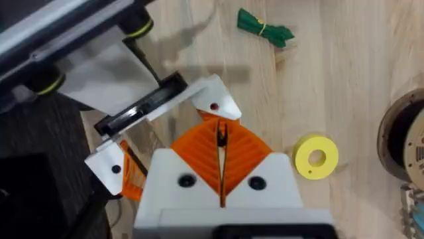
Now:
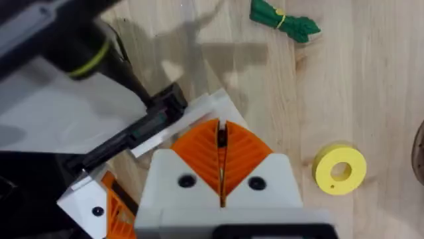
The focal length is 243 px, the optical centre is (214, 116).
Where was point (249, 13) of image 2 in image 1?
[236, 22]
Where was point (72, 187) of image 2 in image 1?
[97, 148]
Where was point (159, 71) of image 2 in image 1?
[162, 68]
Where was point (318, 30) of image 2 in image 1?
[293, 36]
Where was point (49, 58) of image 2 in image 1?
[123, 27]
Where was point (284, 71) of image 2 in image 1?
[266, 71]
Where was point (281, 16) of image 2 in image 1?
[262, 25]
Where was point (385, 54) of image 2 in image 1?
[349, 58]
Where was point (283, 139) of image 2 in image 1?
[266, 130]
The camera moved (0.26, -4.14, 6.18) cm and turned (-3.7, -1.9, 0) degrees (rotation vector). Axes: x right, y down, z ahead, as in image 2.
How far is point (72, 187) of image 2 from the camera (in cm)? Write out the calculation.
Same point in image 1: (97, 148)
Lens distortion: small
Without the rotation = (97, 148) rotated by (3.7, 1.9, 0) degrees = (107, 132)
Disparity in y = 132 - 187 = -55 px
Pixels from centre = 132 - 116 = 16 px
Depth = (focal length * move down - pixels from centre * move ahead) / disparity = (243 * (-4.14) - 16 * 6.18) / (-55) = (-1006.02 - 98.88) / (-55) = -1104.9 / (-55) = 20.1 cm
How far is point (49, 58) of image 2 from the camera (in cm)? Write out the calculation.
Same point in image 1: (123, 27)
Lens distortion: small
Without the rotation = (123, 27) rotated by (3.7, 1.9, 0) degrees = (130, 10)
Disparity in x = 130 - 49 = 81 px
Pixels from centre = 130 - 214 = -84 px
Depth = (focal length * move right - pixels from centre * move ahead) / disparity = (243 * 0.26 - (-84) * 6.18) / 81 = (63.18 - (-519.12)) / 81 = 582.3 / 81 = 7.2 cm
